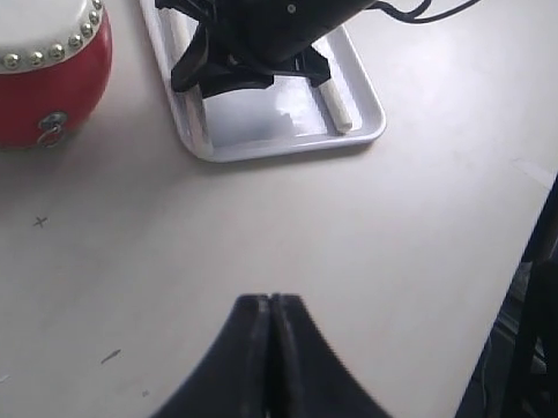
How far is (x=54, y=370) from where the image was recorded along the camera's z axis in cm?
35.7

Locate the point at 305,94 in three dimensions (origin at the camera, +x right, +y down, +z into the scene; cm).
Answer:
(2.4, -10.6, 51.9)

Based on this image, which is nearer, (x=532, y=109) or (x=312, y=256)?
(x=312, y=256)

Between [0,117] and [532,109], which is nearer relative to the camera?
[0,117]

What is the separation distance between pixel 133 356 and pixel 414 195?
0.890 ft

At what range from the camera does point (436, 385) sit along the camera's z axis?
0.43 metres

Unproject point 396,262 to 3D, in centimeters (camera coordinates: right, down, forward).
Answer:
(9.5, 4.3, 46.5)

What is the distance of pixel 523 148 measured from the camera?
0.57 metres

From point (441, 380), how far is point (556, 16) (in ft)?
1.62

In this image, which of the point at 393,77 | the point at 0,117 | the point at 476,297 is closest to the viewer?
the point at 0,117

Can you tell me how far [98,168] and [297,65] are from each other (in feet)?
0.57

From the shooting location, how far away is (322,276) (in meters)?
0.44

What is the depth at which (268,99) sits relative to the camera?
0.50 m

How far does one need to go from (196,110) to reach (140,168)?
72 millimetres

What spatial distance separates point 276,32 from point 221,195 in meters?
0.13

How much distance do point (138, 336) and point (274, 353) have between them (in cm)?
30.3

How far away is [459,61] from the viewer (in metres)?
0.60

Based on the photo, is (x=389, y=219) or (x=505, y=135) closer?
(x=389, y=219)

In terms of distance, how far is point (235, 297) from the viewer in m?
0.41

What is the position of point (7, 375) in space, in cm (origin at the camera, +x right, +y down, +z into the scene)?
(-16.4, 10.0, 34.8)

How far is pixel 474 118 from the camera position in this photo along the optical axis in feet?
1.87

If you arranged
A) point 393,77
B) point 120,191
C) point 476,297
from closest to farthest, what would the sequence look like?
point 120,191 → point 476,297 → point 393,77

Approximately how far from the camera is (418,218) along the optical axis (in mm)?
492
